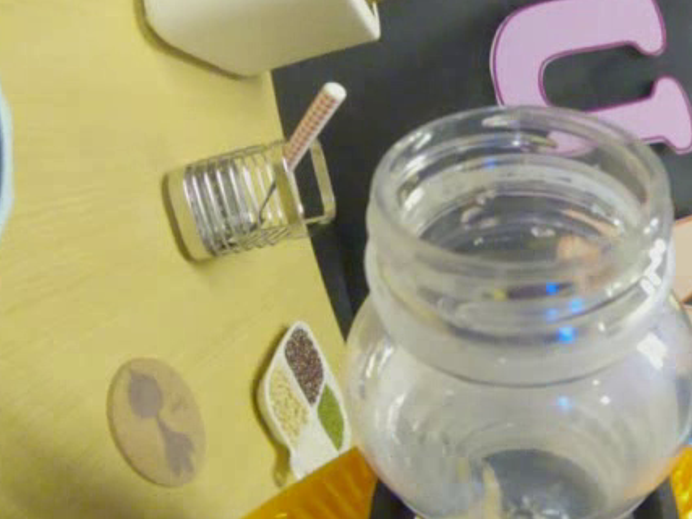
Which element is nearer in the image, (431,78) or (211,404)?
(211,404)

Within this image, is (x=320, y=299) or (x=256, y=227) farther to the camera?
(x=320, y=299)

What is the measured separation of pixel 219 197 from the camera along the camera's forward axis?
0.375 meters

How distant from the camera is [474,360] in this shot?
7.4cm

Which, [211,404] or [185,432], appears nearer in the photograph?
[185,432]

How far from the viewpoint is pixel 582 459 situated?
0.079m

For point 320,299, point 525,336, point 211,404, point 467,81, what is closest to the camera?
point 525,336

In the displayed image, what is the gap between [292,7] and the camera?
1.235 ft

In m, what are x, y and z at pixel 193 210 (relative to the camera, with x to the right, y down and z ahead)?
(-0.110, -0.037, 0.367)

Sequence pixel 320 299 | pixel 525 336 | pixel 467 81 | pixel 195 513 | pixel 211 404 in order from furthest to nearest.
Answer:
pixel 467 81
pixel 320 299
pixel 211 404
pixel 195 513
pixel 525 336

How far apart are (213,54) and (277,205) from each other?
0.669ft

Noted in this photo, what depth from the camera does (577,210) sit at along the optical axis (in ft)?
0.255

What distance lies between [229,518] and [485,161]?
0.327m

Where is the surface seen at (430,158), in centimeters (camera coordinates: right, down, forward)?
(1.3, -1.8, 8.2)

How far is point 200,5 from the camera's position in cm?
35.4

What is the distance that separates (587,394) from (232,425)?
1.102ft

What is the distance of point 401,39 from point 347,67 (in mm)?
99

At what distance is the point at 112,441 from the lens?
24.8 centimetres

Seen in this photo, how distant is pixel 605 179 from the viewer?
0.244 ft

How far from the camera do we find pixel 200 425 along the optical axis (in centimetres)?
32.6

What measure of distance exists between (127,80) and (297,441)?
0.339m

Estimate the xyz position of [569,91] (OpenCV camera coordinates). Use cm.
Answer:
(33.3, -30.2, 73.2)

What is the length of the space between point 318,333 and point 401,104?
43.0 centimetres
